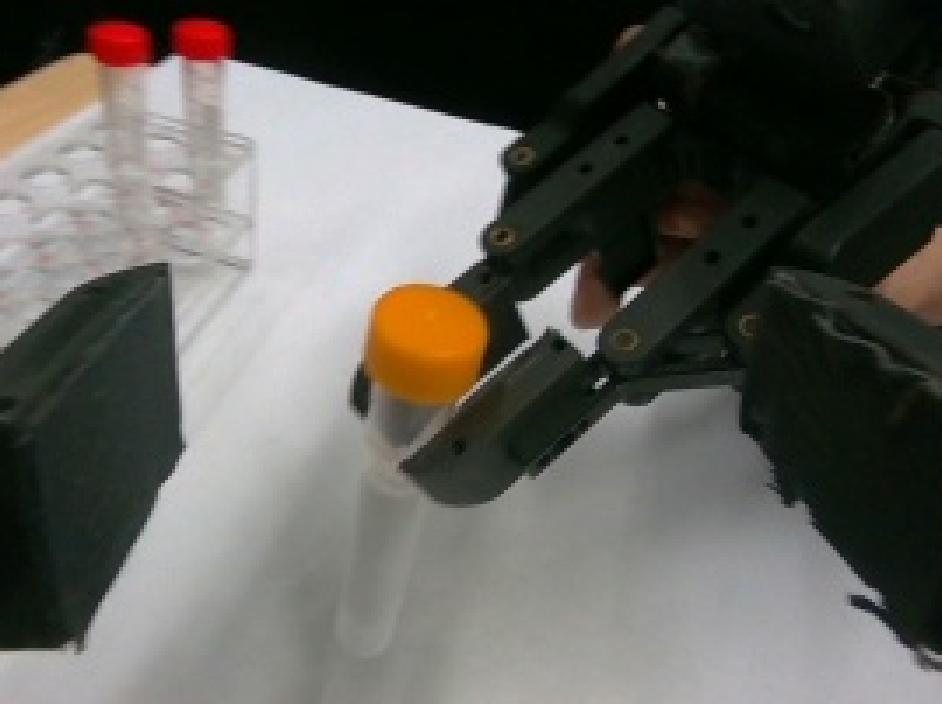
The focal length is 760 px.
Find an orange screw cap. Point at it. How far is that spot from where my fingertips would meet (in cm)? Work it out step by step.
Where the fingertips would meet: pixel (457, 335), depth ≈ 11.4 cm
Orange screw cap: pixel (432, 330), depth ≈ 13.3 cm
Ahead = object depth - fingertip depth = 13.3 - 11.4 = 1.9 cm
Right of the fingertips ≈ -0.3 cm
Down from the fingertips ≈ 0.1 cm
Straight-line distance = sqrt(ahead^2 + right^2 + down^2) = sqrt(1.9^2 + (-0.3)^2 + 0.1^2) = 1.9 cm
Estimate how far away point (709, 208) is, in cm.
19.3
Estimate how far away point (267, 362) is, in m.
0.340
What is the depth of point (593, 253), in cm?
18.7
